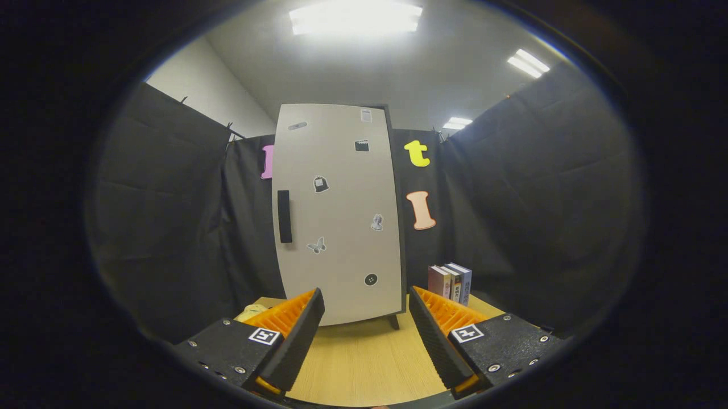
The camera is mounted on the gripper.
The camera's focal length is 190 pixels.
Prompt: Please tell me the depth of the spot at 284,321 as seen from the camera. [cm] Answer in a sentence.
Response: Relative to the camera, the spot at 284,321 sits at a depth of 8.4 centimetres.

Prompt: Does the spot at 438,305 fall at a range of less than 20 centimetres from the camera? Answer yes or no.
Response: Yes.

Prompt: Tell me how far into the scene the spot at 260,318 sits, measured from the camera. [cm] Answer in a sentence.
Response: The depth of the spot at 260,318 is 7.6 centimetres.

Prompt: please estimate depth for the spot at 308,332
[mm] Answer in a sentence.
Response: The z-distance from the camera to the spot at 308,332 is 90 millimetres.

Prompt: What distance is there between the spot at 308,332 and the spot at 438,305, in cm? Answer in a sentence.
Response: As the crow flies, the spot at 308,332 to the spot at 438,305 is 8.6 centimetres.

